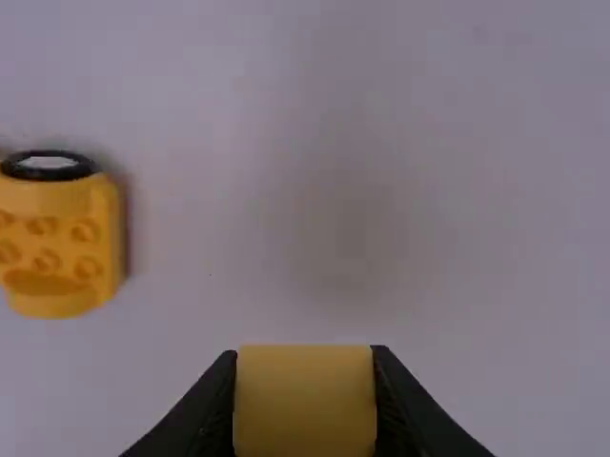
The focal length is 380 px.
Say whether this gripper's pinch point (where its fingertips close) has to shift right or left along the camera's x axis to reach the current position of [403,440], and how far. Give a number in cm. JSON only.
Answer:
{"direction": "right", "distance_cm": 1.6}

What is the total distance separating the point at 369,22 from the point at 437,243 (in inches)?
3.40

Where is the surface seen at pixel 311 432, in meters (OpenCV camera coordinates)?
(0.001, 0.042, 0.078)

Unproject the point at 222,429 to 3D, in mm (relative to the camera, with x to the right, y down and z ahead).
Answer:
(-16, 39, 73)

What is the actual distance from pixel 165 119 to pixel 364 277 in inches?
3.98

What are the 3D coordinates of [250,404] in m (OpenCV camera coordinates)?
(-0.012, 0.036, 0.079)

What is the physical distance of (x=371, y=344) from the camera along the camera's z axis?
176mm

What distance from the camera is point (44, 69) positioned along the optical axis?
0.432 feet

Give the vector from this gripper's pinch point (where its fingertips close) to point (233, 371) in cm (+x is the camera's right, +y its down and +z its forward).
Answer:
(-1.7, -0.5, -1.4)

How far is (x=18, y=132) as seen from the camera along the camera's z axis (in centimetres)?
14.2

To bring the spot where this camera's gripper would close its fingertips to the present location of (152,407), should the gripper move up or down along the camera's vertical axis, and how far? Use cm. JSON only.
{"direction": "down", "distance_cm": 6.0}

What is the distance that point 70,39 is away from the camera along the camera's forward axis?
12.7cm

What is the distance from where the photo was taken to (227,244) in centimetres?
15.8

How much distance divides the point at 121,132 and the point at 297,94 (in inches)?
2.68

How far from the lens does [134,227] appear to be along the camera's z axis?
0.156 metres

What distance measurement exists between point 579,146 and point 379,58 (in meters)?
0.080

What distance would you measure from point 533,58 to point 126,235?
16.7 centimetres

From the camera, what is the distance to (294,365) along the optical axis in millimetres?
82

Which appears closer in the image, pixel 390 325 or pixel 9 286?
pixel 9 286

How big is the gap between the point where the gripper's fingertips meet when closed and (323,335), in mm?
82

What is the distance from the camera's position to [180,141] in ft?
0.460

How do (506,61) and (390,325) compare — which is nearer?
(506,61)

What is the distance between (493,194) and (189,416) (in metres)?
0.131

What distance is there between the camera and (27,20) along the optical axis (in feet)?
0.412
